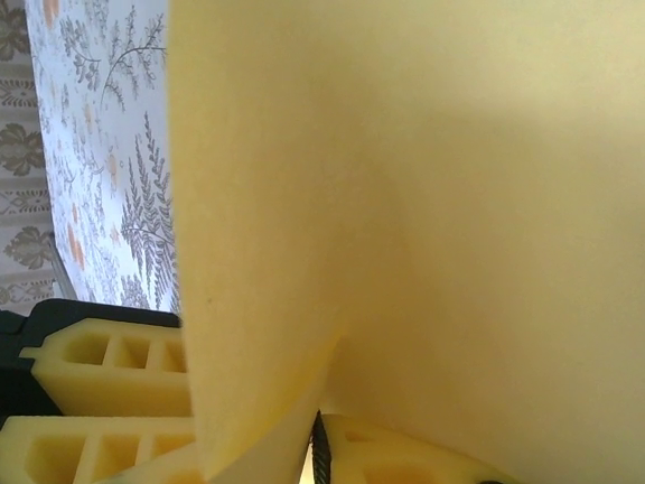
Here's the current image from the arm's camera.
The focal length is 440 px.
Prompt: Work out how far left or right the sheet seen at 97,49 is from the claw. In inches, please. Digits only. Positive means right.
Response: -4.1

Prompt: how far left or right do the fingers have to go to be in line with the yellow paper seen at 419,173
In inches, please. Digits only. Use signs: + is right.
Response: 0.7

Prompt: Work out how far the yellow paper is from the camera's viewpoint. In inches, please. Digits only.
Response: 2.7

